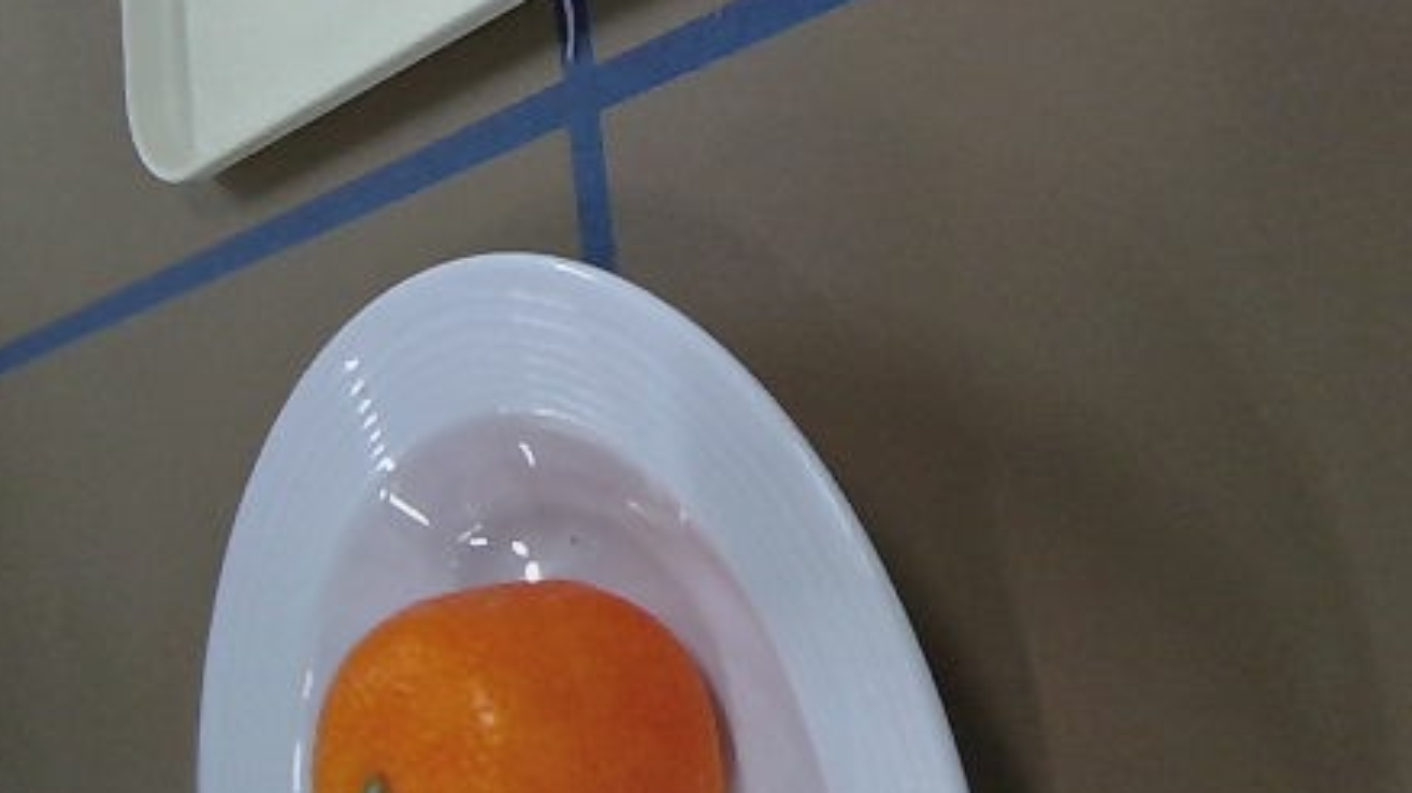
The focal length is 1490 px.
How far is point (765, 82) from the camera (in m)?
0.278
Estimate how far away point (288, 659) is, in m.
0.324
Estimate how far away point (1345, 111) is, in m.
0.201
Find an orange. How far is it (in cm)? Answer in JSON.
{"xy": [517, 739], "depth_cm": 23.4}
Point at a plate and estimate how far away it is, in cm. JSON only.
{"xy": [517, 417], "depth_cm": 27.8}
